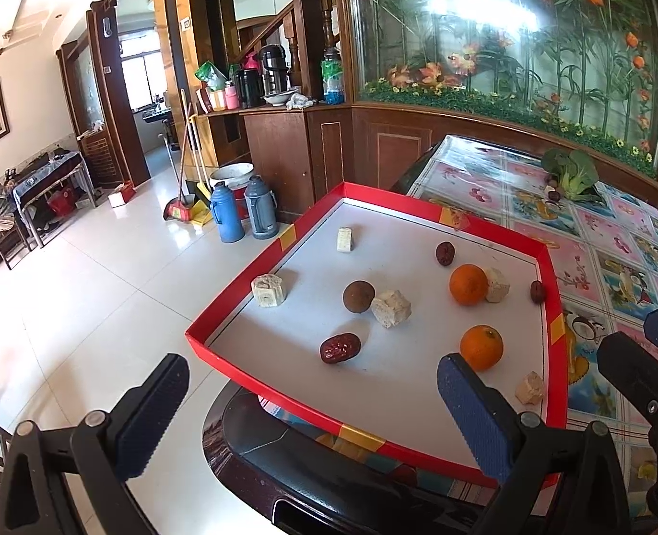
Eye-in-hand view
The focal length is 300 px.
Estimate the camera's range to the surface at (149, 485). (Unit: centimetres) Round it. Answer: ~65 centimetres
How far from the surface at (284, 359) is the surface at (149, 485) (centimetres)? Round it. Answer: ~98 centimetres
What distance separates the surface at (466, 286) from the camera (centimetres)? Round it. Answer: ~22 centimetres
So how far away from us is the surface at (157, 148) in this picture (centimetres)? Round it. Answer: ~351 centimetres
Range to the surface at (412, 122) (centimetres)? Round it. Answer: ~126 centimetres
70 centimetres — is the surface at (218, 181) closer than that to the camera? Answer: nope
